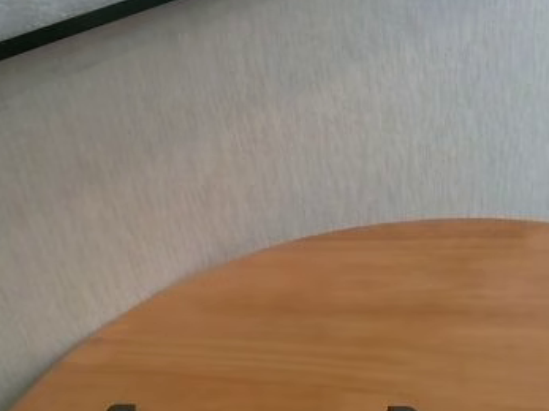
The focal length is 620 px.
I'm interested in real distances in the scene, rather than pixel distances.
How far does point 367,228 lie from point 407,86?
0.763ft

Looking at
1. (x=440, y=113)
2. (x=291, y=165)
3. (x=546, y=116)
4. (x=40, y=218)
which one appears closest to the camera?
(x=40, y=218)

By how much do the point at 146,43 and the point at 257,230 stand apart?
219 millimetres

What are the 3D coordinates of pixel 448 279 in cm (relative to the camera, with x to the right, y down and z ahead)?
(13.7, 5.9, 50.1)

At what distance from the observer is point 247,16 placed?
0.577 meters

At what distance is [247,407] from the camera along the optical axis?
0.411 m

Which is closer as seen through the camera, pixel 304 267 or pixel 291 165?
pixel 304 267

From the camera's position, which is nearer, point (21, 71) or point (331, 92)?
point (21, 71)

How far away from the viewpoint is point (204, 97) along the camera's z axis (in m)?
0.563

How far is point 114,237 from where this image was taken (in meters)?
0.527

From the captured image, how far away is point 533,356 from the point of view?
1.334 ft

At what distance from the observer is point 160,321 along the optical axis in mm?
523

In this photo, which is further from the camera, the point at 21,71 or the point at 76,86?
the point at 76,86

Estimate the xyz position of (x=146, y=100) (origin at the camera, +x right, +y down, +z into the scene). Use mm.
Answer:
(-108, -88, 523)

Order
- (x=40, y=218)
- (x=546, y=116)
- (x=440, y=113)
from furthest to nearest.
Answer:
(x=546, y=116) → (x=440, y=113) → (x=40, y=218)

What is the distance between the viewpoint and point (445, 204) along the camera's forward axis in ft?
2.843

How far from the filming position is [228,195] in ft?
1.982

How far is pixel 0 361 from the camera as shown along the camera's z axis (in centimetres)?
47.4

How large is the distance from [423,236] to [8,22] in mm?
377

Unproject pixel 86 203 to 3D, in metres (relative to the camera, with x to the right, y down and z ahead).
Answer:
(-0.155, -0.002, 0.502)

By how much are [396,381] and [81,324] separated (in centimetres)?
27.2

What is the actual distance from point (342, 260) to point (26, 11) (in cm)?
32.0

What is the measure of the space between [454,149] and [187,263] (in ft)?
1.427
